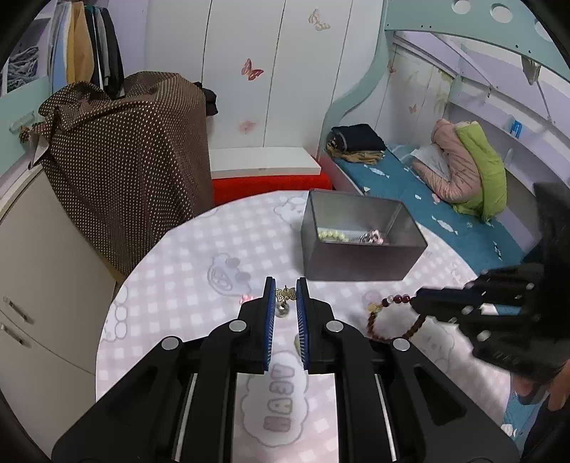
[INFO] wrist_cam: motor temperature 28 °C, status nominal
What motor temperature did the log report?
28 °C
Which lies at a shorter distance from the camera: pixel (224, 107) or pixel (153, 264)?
pixel (153, 264)
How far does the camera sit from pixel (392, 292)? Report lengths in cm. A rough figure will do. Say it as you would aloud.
twenty-five centimetres
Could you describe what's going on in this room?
A table with a white patterned cloth stands in what looks like a bedroom, with an open grey container and a few small items on it. A black robotic hand on the right is by a dark red strand, and a dark spotted cloth is draped over something at the left. Behind the table are white panels with butterfly decorations and a teal-framed bed with pillows or folded bedding.
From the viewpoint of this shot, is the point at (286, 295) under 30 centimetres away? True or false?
true
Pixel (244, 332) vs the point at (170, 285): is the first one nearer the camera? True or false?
true
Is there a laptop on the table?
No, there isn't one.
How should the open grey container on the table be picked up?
Hold it by its sides and keep it level so the small things inside don't spill out.
